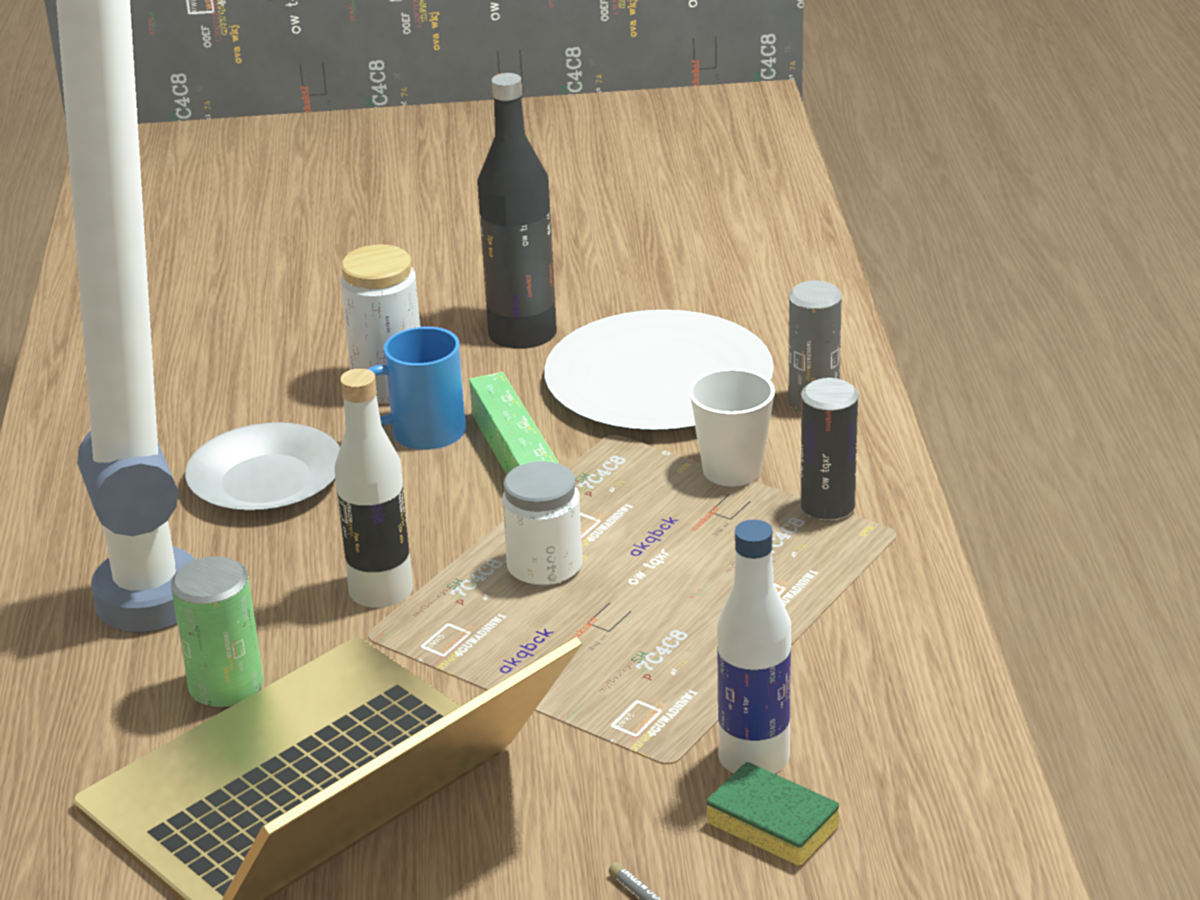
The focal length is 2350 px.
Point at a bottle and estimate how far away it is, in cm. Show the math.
Location: (371, 500)
Endpoints: (337, 491), (402, 484)
Apparent span = sqrt((402 - 337)^2 + (491 - 484)^2) = 65 px
Physical span: about 5.8 cm
Depth = focal length * physical span / apparent span = 2350 * 5.8 / 65 = 209.7 cm
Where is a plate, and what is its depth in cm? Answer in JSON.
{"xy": [263, 466], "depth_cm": 237.0}
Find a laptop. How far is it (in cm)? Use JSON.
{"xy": [294, 755], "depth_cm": 198.1}
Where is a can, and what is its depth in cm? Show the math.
Location: (828, 449)
Endpoints: (828, 521), (829, 378)
Apparent span = sqrt((829 - 828)^2 + (521 - 378)^2) = 143 px
Physical span: about 14.1 cm
Depth = focal length * physical span / apparent span = 2350 * 14.1 / 143 = 231.7 cm
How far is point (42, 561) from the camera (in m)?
2.253
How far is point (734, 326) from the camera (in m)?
2.540
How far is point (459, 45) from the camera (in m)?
3.048
